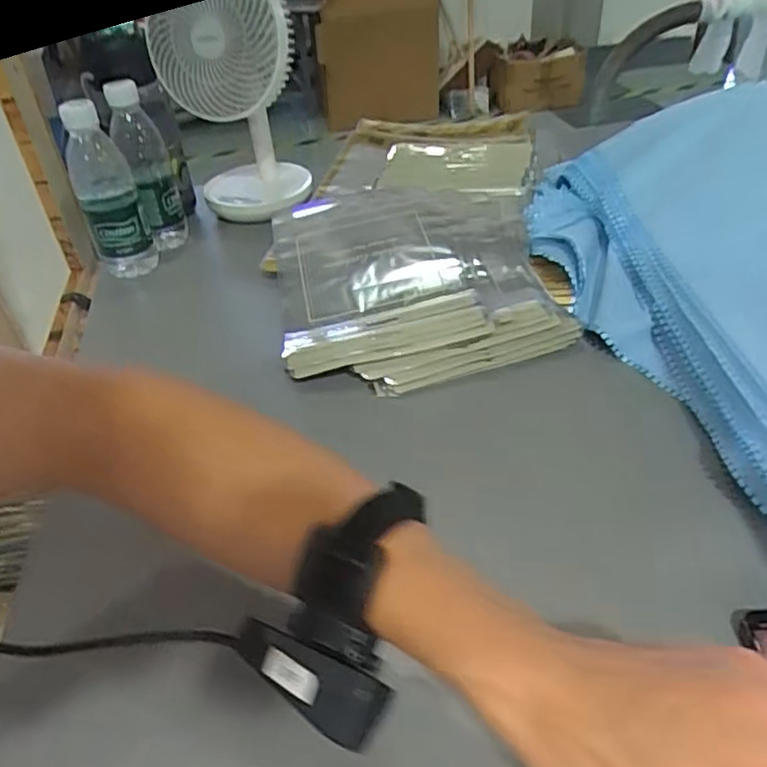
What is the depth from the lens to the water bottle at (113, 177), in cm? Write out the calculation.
Opposite edges: (73, 99), (134, 277)
Real size across the view ≈ 19.3 cm
Size in the image = √((134 − 73)² + (277 − 99)²) = 188 px
Focal length ≈ 650 px
Distance = focal length × real size ÷ size in the image = 650 × 19.3 ÷ 188 = 66.7 cm
